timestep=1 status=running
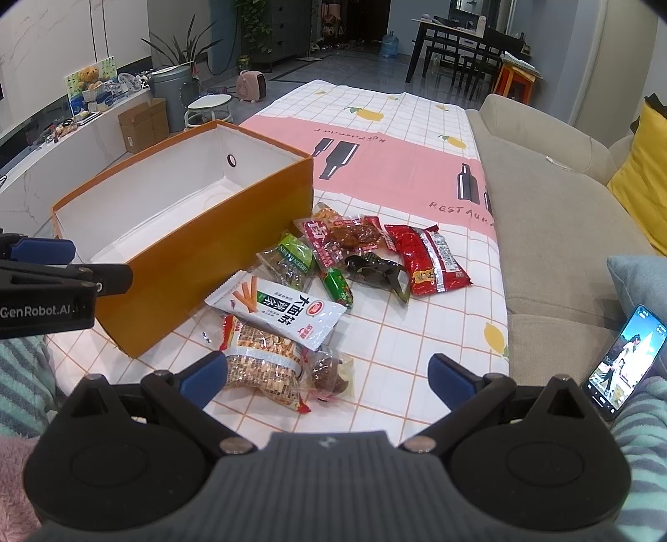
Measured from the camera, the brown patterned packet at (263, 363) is 256 mm away.
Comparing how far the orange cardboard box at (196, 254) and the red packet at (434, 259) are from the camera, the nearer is the orange cardboard box.
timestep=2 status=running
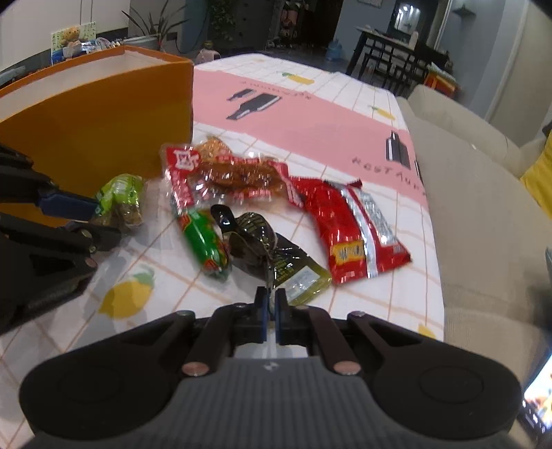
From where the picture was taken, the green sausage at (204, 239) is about 174 mm away.
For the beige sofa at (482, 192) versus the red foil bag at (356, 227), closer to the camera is the red foil bag.
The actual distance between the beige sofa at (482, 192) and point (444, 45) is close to 3747 mm.
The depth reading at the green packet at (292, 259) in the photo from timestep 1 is 345 mm.
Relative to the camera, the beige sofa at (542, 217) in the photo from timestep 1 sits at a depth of 521 mm.
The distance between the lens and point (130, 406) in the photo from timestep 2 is 39 mm.
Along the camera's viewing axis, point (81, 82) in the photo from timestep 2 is 242 mm out.
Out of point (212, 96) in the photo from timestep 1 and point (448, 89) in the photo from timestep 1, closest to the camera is point (212, 96) in the photo from timestep 1.
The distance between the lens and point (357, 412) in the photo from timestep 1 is 278 mm.
